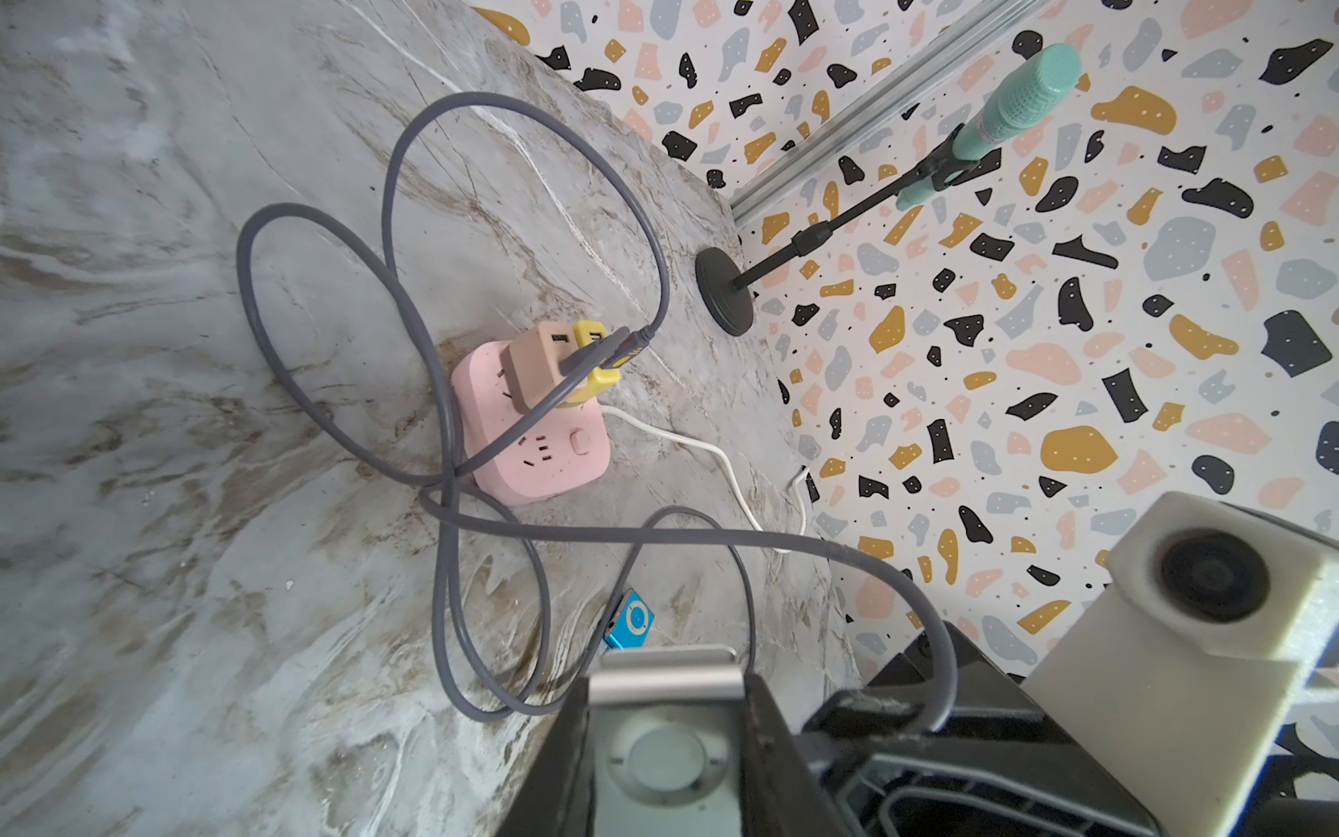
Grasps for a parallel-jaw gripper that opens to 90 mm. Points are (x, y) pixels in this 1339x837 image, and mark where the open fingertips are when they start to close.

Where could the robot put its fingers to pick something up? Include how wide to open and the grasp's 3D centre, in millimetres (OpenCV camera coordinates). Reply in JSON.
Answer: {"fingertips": [[567, 314], [634, 392]], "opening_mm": 56, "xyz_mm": [-33, -42, 262]}

